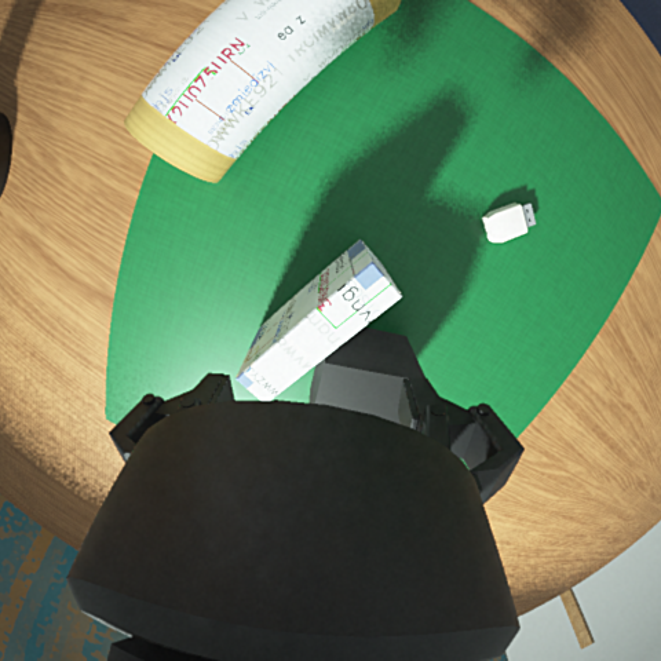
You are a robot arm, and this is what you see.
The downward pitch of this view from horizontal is 65 deg.
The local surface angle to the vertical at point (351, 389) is 90 deg.
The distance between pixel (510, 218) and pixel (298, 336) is 14.3 cm.
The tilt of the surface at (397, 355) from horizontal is 90 deg.
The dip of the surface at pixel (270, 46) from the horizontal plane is 32 deg.
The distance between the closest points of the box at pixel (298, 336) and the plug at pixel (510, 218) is 7.0 cm.
